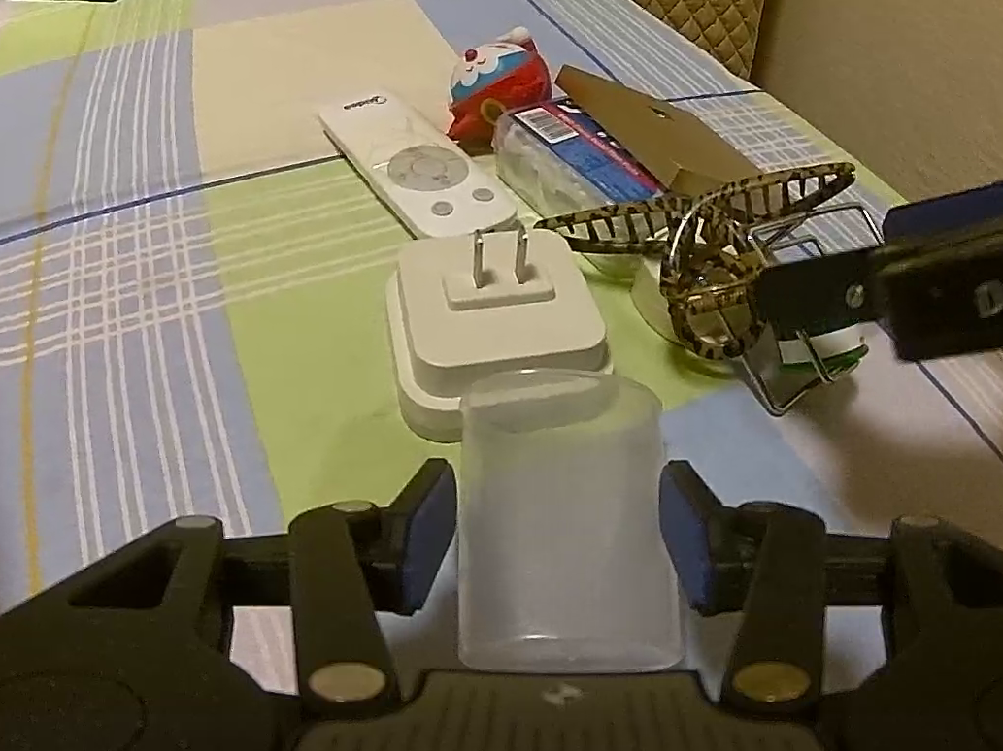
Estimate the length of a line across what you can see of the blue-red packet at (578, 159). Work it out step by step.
True size ~ 4.0 cm
Edge pixels: (534, 205), (604, 133)
Apparent size = sqrt((604 - 534)**2 + (205 - 133)**2) = 100 px
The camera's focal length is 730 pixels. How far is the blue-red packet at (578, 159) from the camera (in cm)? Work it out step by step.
Distance from the camera = focal length * true size / apparent size = 730 * 4.0 / 100 = 29.2 cm
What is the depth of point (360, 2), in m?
0.430
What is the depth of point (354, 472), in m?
0.193
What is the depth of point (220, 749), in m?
0.047
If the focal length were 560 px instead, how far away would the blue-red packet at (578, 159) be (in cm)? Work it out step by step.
Distance from the camera = focal length * true size / apparent size = 560 * 4.0 / 100 = 22.4 cm
